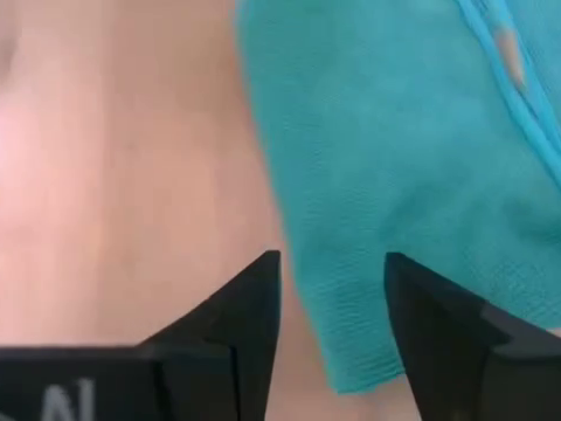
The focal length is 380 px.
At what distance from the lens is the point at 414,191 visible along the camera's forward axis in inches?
5.50

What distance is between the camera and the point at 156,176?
6.31 inches

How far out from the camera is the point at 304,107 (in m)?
0.154

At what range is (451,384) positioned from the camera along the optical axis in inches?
2.63

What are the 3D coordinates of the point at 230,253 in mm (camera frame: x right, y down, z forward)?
(-19, 17, 148)

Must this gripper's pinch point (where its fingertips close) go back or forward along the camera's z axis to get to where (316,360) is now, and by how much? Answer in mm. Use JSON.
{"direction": "forward", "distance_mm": 25}

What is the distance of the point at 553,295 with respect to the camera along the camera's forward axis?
124 mm

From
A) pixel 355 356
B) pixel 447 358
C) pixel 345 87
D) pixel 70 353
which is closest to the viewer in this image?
pixel 70 353

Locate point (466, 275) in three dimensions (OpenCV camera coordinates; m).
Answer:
(0.066, 0.023, 0.131)

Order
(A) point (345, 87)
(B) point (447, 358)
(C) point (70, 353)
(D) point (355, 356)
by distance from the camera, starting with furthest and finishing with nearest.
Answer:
(A) point (345, 87)
(D) point (355, 356)
(B) point (447, 358)
(C) point (70, 353)

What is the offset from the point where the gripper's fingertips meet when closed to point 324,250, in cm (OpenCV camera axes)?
(0.0, -0.4, 3.1)

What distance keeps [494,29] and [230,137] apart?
0.119 meters

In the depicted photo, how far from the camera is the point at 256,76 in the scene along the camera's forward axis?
160 millimetres

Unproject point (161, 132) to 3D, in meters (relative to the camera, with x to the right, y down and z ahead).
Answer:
(-0.050, -0.033, 0.165)

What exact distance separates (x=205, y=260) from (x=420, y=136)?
9.7cm

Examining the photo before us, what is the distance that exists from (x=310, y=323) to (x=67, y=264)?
10.0cm

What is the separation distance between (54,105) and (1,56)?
0.042 meters

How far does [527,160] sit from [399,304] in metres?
0.090

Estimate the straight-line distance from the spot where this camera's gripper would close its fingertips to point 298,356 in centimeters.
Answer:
4.3

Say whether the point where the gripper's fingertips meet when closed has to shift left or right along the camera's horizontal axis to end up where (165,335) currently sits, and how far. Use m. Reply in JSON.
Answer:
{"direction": "left", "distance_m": 0.036}

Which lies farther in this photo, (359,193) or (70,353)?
(359,193)

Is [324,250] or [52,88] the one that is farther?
[52,88]

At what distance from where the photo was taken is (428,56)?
152 millimetres

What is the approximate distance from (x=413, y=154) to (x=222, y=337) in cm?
11.0

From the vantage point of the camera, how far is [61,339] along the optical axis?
14.9cm

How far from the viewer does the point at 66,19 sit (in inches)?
7.35

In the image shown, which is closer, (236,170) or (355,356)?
(355,356)
